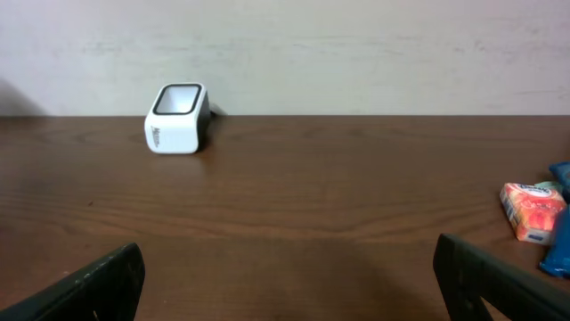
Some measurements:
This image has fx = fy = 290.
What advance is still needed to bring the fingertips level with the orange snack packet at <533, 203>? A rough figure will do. roughly 190mm
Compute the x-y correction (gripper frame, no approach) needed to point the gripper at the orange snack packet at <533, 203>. right by 268mm, down by 100mm
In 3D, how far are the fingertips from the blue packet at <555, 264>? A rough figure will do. roughly 308mm
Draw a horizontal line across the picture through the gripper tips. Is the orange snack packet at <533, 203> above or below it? above
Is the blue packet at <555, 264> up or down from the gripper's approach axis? down
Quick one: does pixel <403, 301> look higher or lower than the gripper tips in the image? lower
